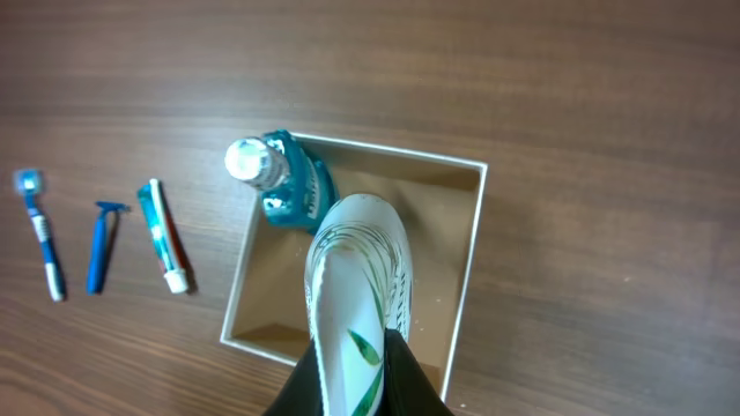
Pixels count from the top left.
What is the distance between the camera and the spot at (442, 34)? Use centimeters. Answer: approx. 42.2 cm
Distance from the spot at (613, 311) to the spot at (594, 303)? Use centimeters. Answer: approx. 1.7 cm
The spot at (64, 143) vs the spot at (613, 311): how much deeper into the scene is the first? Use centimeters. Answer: approx. 15.6 cm
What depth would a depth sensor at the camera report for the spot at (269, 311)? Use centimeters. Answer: approx. 38.7 cm
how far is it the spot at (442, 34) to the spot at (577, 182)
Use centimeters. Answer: approx. 21.7 cm
